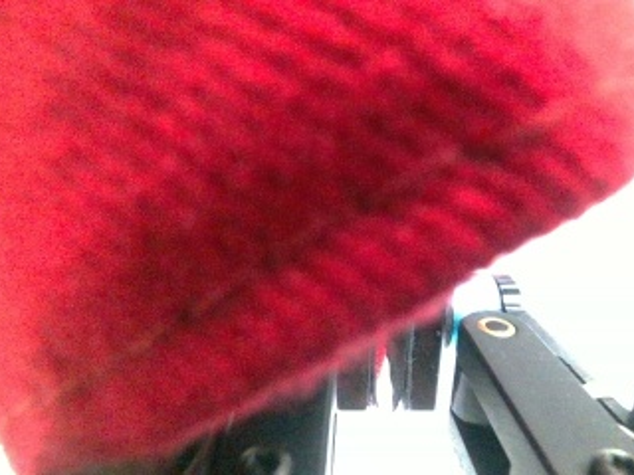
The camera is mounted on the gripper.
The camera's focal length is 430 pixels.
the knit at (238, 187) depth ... 8 cm.
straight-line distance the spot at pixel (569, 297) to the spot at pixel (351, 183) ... 27 cm.
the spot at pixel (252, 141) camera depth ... 7 cm.
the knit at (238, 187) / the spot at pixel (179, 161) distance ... 1 cm.
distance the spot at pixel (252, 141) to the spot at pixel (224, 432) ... 5 cm.
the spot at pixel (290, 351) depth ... 6 cm.
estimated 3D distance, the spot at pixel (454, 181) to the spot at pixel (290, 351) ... 4 cm.
